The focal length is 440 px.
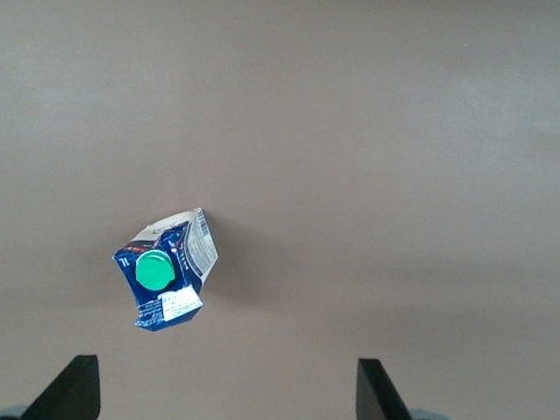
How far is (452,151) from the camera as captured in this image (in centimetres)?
57.7

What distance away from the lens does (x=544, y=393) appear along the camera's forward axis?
0.626 meters

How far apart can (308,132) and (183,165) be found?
16.6 centimetres

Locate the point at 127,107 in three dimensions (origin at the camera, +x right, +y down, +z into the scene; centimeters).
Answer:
(-19.2, -13.0, 54.4)

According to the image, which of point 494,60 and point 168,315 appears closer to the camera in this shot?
point 168,315

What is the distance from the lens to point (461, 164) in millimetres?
580

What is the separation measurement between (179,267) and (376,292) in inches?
12.20

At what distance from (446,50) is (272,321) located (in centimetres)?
41.6

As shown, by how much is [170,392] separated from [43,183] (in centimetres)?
32.6

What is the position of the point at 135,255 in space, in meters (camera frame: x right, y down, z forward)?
(-0.128, 0.040, 0.382)

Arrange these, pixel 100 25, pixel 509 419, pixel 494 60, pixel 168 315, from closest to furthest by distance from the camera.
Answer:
pixel 168 315 → pixel 100 25 → pixel 494 60 → pixel 509 419

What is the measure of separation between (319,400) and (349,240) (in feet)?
0.746

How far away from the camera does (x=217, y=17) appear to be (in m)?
0.538

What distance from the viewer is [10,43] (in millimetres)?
526

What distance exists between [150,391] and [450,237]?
45.5 centimetres

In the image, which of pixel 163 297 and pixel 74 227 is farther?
pixel 74 227

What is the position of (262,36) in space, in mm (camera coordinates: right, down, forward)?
(-22, -215, 544)

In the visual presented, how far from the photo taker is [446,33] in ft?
1.832

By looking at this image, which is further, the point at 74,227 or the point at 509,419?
the point at 509,419

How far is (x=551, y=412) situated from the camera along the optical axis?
2.068ft

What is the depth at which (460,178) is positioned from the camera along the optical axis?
0.582m

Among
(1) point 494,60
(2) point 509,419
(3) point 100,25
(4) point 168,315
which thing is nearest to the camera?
(4) point 168,315

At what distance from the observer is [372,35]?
1.814ft
